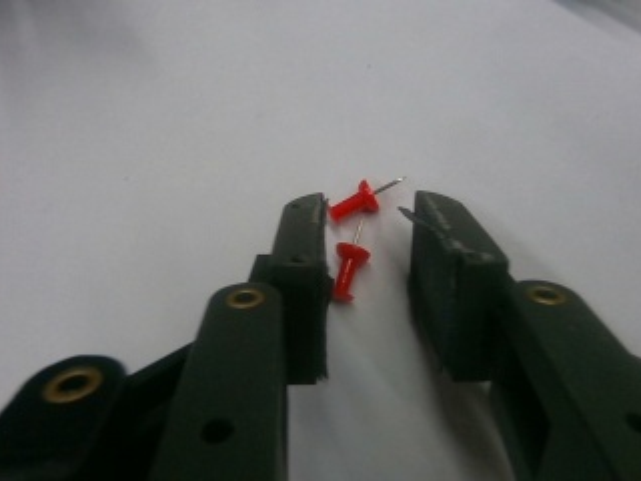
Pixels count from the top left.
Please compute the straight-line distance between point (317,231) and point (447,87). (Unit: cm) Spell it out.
Eight centimetres.
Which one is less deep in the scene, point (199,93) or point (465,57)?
Point (465,57).
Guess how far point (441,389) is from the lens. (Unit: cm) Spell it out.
Nine centimetres.
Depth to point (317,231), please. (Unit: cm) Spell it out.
Eight centimetres.
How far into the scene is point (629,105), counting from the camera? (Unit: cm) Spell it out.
Eleven centimetres.
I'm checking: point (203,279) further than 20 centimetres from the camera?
No.
